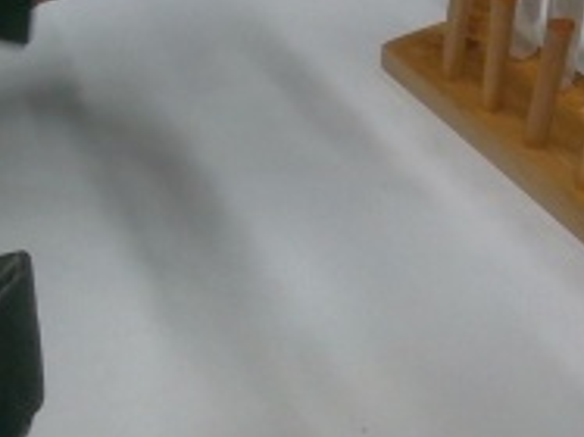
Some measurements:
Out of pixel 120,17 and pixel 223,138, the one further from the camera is pixel 120,17.
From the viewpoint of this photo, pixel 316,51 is 38.8 cm away.
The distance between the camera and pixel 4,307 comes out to 7.3 cm.
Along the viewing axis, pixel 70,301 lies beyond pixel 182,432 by 4.4 cm.
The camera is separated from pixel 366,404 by 23.1 cm.
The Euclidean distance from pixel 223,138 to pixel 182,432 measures 15.8 cm.
